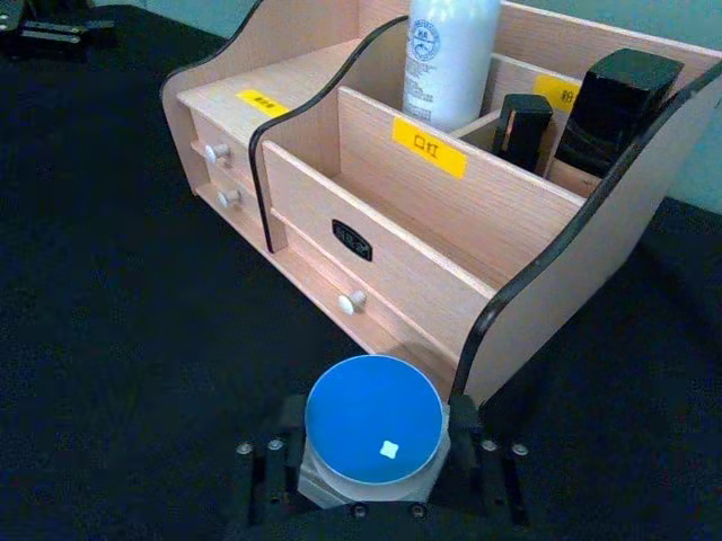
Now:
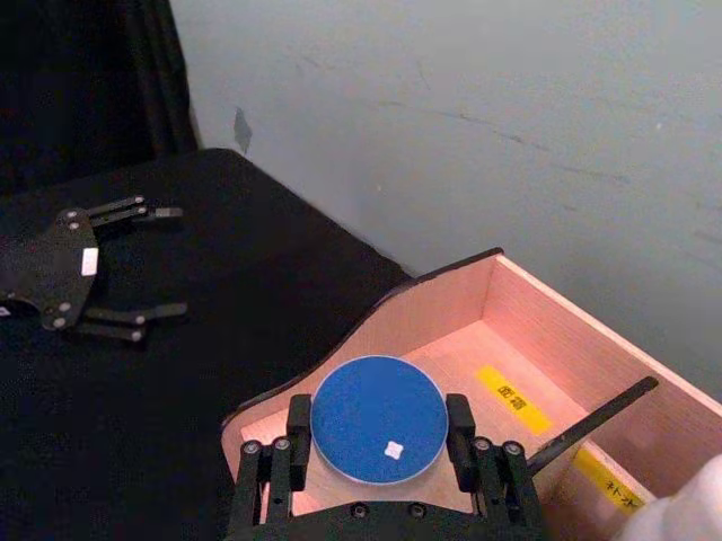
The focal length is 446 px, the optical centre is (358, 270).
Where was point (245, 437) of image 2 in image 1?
[180, 97]
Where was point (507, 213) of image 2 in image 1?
out of view
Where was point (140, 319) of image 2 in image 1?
[75, 29]
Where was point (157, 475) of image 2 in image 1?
[115, 191]
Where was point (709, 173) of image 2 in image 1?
out of view
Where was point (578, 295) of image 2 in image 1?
hidden
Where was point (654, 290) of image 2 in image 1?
out of view
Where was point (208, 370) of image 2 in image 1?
[143, 136]
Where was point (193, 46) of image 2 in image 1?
out of view
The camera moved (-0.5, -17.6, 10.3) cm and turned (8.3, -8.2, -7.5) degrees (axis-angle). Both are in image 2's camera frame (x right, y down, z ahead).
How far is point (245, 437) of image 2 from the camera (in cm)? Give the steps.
Match in image 1: (180, 97)
Lens distortion: small
Corrected for the turn = (180, 97) rotated by (-8.3, 8.2, 7.5) degrees = (274, 157)
Shift in y = 157 − 437 = -280 px
Pixels from centre = 157 − 270 = -113 px
Depth = (focal length × move down − pixels from centre × move ahead) ÷ shift = (446 × (-17.6) − (-113) × 10.3) ÷ (-280) = (-7849.6 − (-1163.9)) ÷ (-280) = -6685.7 ÷ (-280) = 23.9 cm
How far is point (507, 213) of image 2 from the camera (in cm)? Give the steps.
Match in image 1: out of view, so can't triangulate
Depth by eye ≈ 35.4 cm
